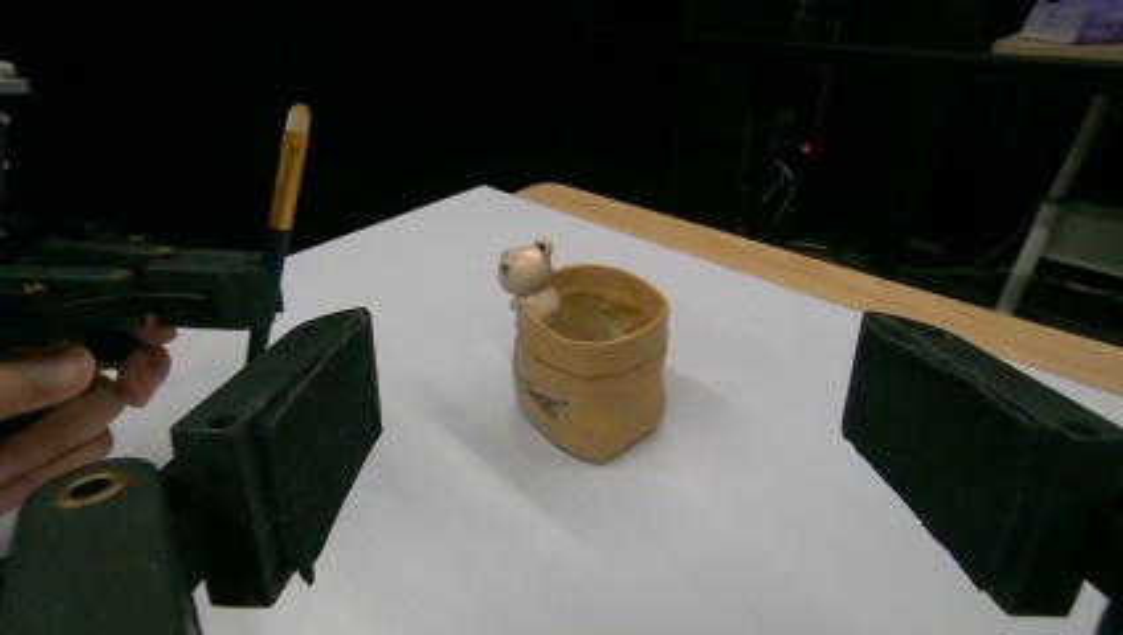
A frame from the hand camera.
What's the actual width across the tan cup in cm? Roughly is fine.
7 centimetres
